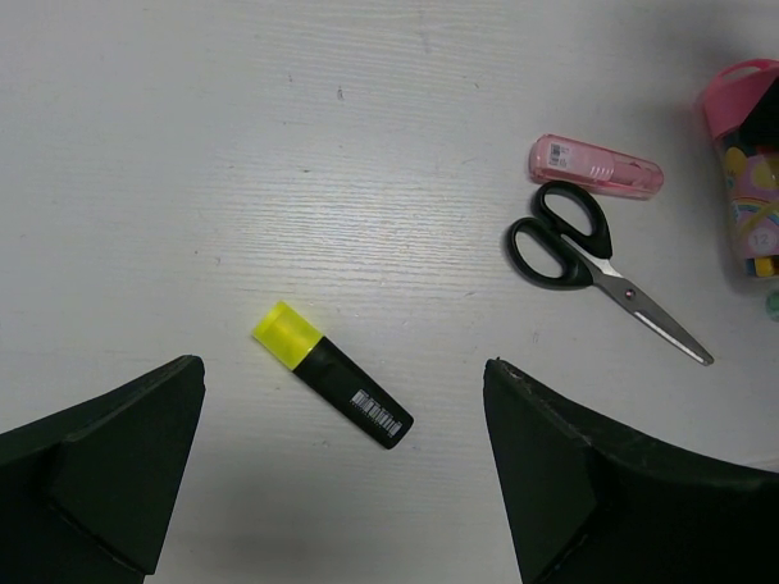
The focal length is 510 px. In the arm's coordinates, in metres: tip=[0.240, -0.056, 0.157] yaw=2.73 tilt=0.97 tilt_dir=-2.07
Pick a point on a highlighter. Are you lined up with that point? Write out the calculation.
Highlighter: pixel (308, 352)
Where the gripper would land if lowered vertically: (320, 362)
Gap right in the image: about -0.007 m
Gap up in the image: about 0.006 m
Image right, in the arm's axes = (cos(yaw), sin(yaw)) = (cos(2.73), sin(2.73)) = (-0.916, 0.400)
Image up, in the arm's axes = (-sin(yaw), cos(yaw)) = (-0.400, -0.916)
Move = gap right * image right + gap up * image up = -0.007 * (-0.916, 0.400) + 0.006 * (-0.400, -0.916) = (0.004, -0.008) m
Goal = tip + move = (0.240, -0.056) + (0.004, -0.008) = (0.244, -0.064) m
Length of the move = sqrt(0.004^2 + (-0.008)^2) = 0.009 m
Lined up (within 0.02 m)? 0.009 < 0.02, so yes
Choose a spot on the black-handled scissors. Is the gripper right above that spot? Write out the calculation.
Black-handled scissors: pixel (583, 255)
Where the gripper would land if lowered vertically: (320, 362)
Gap right in the image: about 0.162 m
Gap up in the image: about 0.065 m
Image right, in the arm's axes = (cos(yaw), sin(yaw)) = (cos(2.73), sin(2.73)) = (-0.916, 0.400)
Image up, in the arm's axes = (-sin(yaw), cos(yaw)) = (-0.400, -0.916)
Move = gap right * image right + gap up * image up = 0.162 * (-0.916, 0.400) + 0.065 * (-0.400, -0.916) = (-0.174, 0.005) m
Goal = tip + move = (0.240, -0.056) + (-0.174, 0.005) = (0.066, -0.051) m
Length of the move = sqrt((-0.174)^2 + 0.005^2) = 0.174 m
Lined up (within 0.02 m)? 0.174 >= 0.02, so no
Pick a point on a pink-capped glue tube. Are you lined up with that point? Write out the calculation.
Pink-capped glue tube: pixel (604, 172)
Where the gripper would land if lowered vertically: (320, 362)
Gap right in the image: about 0.172 m
Gap up in the image: about 0.116 m
Image right, in the arm's axes = (cos(yaw), sin(yaw)) = (cos(2.73), sin(2.73)) = (-0.916, 0.400)
Image up, in the arm's axes = (-sin(yaw), cos(yaw)) = (-0.400, -0.916)
Move = gap right * image right + gap up * image up = 0.172 * (-0.916, 0.400) + 0.116 * (-0.400, -0.916) = (-0.204, -0.037) m
Goal = tip + move = (0.240, -0.056) + (-0.204, -0.037) = (0.036, -0.093) m
Length of the move = sqrt((-0.204)^2 + (-0.037)^2) = 0.207 m
Lined up (within 0.02 m)? 0.207 >= 0.02, so no
